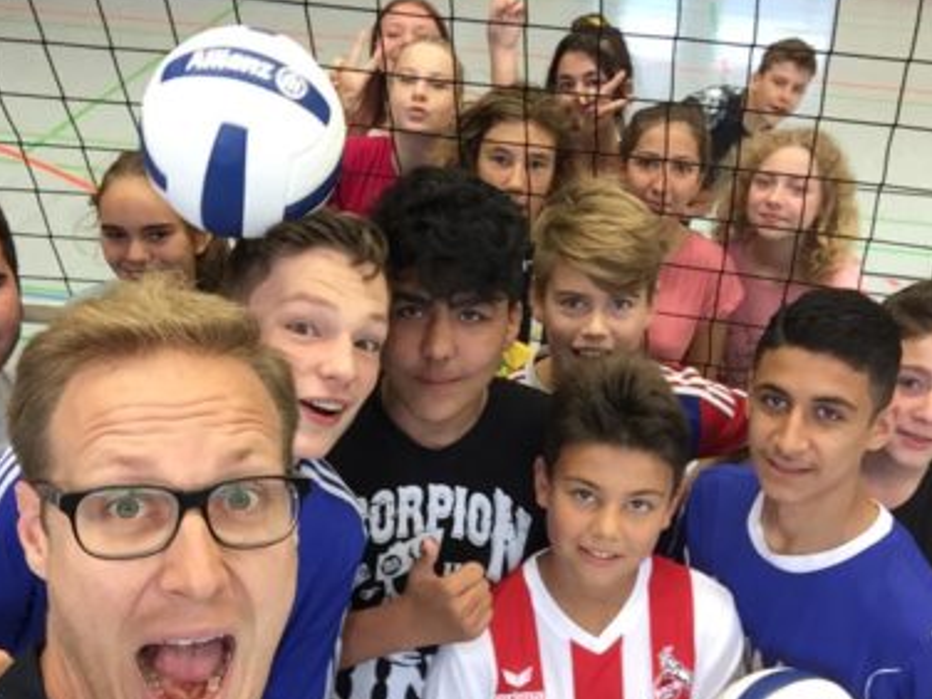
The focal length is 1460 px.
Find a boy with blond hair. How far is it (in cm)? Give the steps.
Position in the image: (613, 303)
Edges: (549, 202), (712, 454)
Size in the image = √((712 − 549)² + (454 − 202)²) = 300 px
Actual size ≈ 36.5 cm
Depth = focal length × actual size / size in the image = 1460 × 36.5 / 300 = 177.6 cm
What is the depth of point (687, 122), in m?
2.517
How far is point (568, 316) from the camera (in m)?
1.792
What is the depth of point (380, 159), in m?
2.470
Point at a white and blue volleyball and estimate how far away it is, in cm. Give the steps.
Position in the image: (241, 130)
Edges: (199, 33), (278, 221)
Size in the image = √((278 − 199)² + (221 − 33)²) = 204 px
Actual size ≈ 21.4 cm
Depth = focal length × actual size / size in the image = 1460 × 21.4 / 204 = 153.2 cm
